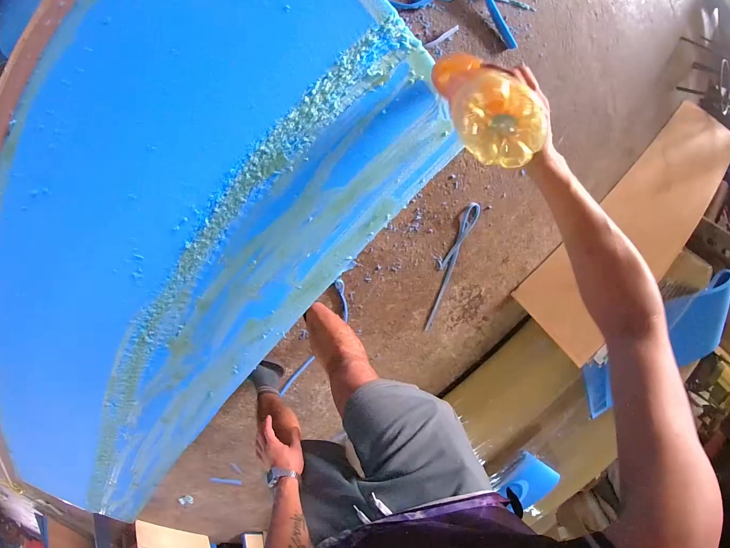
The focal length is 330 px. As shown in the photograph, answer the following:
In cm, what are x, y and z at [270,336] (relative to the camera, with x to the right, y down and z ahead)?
(-16.9, 10.9, 55.5)

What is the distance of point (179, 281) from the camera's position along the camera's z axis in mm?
432

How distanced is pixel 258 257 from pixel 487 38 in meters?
0.866

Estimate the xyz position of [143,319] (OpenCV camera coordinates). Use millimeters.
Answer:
(-364, 72, 435)

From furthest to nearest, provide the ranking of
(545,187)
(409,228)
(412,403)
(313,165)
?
(409,228)
(412,403)
(313,165)
(545,187)

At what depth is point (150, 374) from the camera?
19.50 inches

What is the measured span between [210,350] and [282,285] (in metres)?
0.188

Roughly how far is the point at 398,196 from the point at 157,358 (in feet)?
1.665

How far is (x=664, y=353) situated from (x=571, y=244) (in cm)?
15.7

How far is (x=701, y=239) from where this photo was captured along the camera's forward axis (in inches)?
37.31

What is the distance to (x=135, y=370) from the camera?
47.6 centimetres

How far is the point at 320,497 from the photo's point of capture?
0.455 m

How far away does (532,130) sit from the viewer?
203 mm

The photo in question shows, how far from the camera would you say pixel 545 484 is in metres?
1.301

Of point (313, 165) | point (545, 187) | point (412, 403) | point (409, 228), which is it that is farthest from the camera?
point (409, 228)

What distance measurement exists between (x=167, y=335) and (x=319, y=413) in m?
0.968

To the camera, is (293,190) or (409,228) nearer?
(293,190)

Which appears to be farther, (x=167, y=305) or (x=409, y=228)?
(x=409, y=228)

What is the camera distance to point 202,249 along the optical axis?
0.426m

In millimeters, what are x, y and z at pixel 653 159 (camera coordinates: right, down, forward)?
(1409, -582, 1060)

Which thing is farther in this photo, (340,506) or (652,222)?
(652,222)

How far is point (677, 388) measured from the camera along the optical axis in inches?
6.49

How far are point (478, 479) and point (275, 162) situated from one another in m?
0.544
